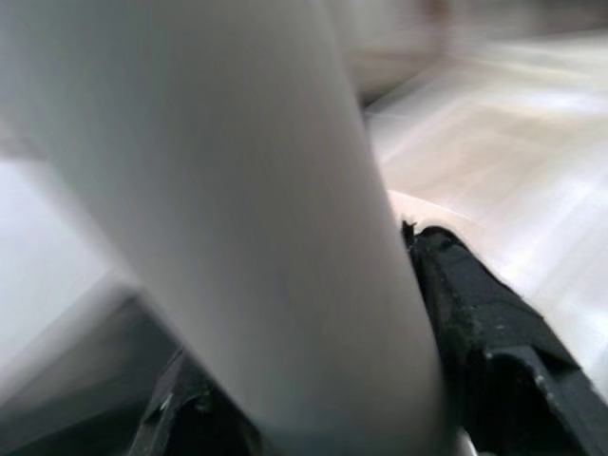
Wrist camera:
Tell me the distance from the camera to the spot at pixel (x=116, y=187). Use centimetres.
5.9 cm.
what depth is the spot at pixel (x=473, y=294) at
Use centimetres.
6.3 cm.
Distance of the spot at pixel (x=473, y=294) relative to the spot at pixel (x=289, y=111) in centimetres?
4.2 cm.
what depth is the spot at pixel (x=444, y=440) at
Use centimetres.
6.5 cm.
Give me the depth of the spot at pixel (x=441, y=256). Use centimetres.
7.3 cm.
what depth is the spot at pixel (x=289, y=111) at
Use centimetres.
6.0 cm.
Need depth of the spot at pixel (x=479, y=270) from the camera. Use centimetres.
6.8 cm.
